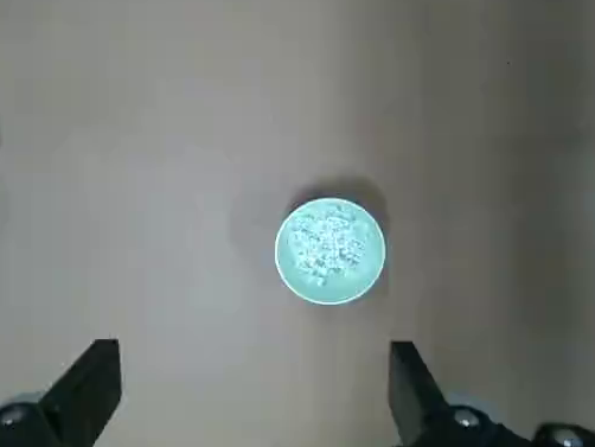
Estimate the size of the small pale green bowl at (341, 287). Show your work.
True size ≈ 13.6 cm
Edge pixels: (275, 251), (385, 251)
Size in pixels = 385 - 275 = 110 px
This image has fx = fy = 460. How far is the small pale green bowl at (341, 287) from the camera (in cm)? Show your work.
Depth = focal length * true size / size in pixels = 460 * 13.6 / 110 = 56.9 cm
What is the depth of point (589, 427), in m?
0.637
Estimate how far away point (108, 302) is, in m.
0.641
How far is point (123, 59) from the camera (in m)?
0.589
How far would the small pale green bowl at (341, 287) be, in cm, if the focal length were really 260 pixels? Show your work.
Depth = focal length * true size / size in pixels = 260 * 13.6 / 110 = 32.1 cm
